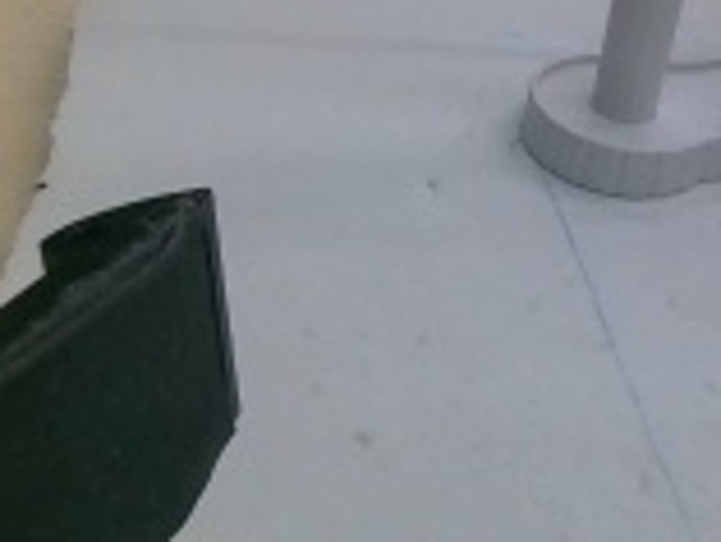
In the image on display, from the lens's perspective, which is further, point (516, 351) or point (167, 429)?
point (516, 351)

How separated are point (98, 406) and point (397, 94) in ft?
0.840

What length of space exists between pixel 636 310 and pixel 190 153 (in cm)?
12.9

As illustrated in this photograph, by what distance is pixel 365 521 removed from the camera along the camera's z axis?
0.202 meters

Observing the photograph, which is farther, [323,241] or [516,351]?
[323,241]

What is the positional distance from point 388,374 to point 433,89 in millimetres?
122

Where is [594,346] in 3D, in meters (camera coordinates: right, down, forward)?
(0.056, 0.019, 0.237)

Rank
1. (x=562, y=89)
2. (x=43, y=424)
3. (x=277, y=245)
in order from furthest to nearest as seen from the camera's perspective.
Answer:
(x=562, y=89) → (x=277, y=245) → (x=43, y=424)

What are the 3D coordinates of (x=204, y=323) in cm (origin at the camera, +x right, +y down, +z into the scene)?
(-1.2, 0.4, 8.7)

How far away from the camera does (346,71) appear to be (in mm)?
326

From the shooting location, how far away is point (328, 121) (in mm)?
305

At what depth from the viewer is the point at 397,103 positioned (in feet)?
1.029

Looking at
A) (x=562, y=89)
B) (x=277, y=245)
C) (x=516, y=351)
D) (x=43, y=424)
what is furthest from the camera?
(x=562, y=89)

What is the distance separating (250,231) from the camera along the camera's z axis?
26.5 cm

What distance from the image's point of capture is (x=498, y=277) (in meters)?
0.255

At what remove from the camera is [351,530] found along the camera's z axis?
0.201 meters

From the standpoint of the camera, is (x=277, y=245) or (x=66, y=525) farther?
(x=277, y=245)

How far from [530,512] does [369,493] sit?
0.105ft

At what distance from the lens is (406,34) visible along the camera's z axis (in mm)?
347

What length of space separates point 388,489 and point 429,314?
5.1 cm

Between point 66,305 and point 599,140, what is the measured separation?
229 mm

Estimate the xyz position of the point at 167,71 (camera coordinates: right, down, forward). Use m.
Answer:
(-0.057, -0.061, 0.322)

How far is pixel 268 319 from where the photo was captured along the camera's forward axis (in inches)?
9.55
